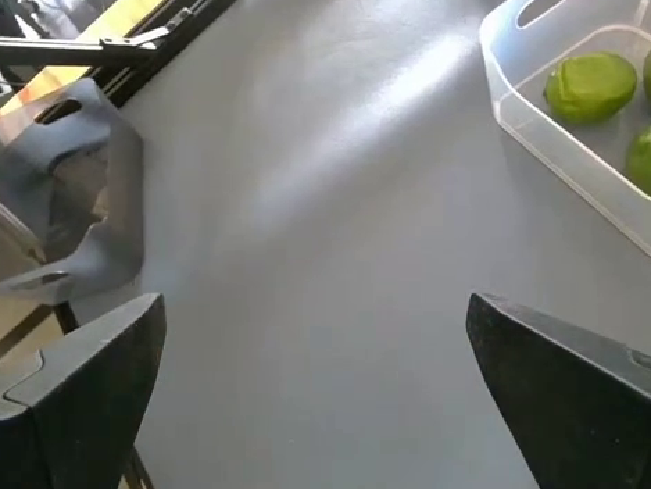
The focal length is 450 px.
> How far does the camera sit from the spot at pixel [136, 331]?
Estimated at 9 centimeters.
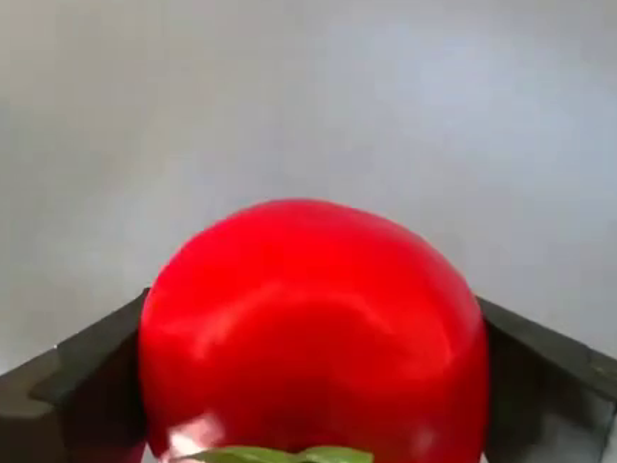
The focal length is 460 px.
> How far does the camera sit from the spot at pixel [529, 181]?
Estimated at 22 centimeters.
